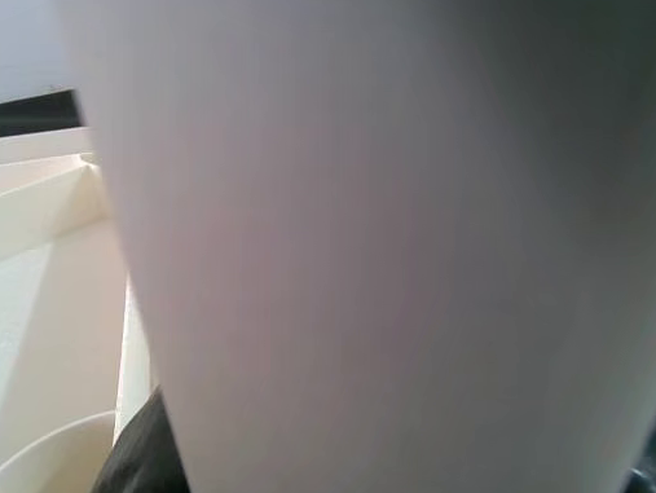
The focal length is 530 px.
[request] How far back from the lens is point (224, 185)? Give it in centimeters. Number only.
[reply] 5.2
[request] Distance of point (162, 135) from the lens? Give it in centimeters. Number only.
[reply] 5.3
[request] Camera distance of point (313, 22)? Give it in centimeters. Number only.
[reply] 4.6
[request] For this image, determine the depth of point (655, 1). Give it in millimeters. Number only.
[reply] 43
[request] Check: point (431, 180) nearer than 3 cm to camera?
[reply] Nope.
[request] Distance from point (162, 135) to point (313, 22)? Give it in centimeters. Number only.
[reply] 1.9
